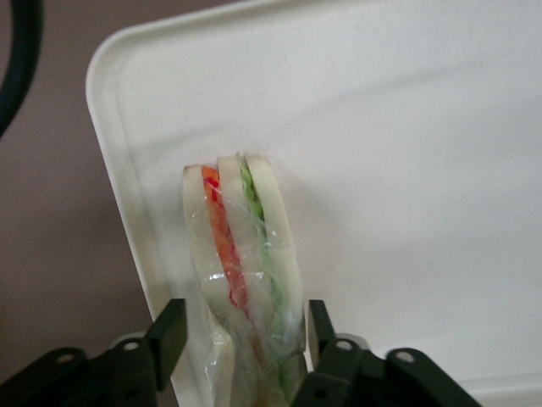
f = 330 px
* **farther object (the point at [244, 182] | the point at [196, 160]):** the point at [196, 160]
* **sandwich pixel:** [244, 280]
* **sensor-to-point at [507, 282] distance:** 8.0 inches
